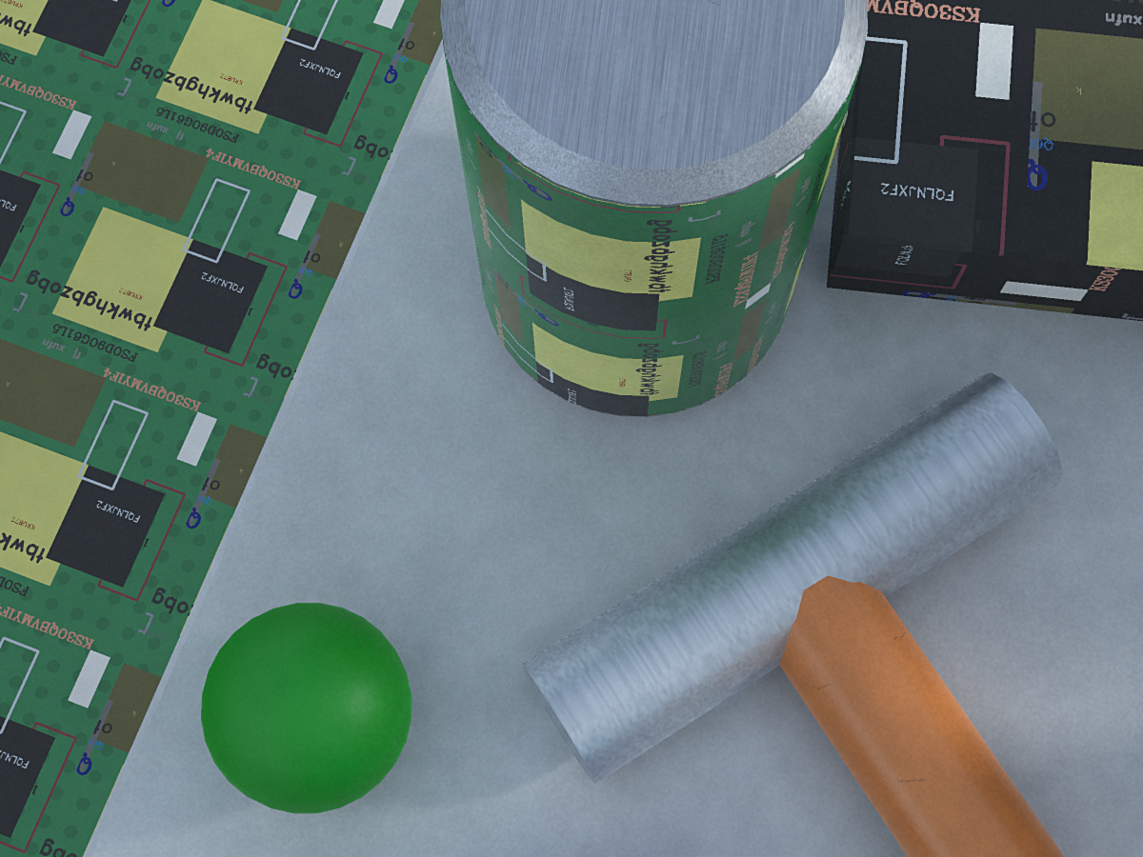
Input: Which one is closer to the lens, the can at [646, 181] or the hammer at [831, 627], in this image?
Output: the can
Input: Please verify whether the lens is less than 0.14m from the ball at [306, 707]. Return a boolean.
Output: false
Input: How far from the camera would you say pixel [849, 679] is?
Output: 0.359m
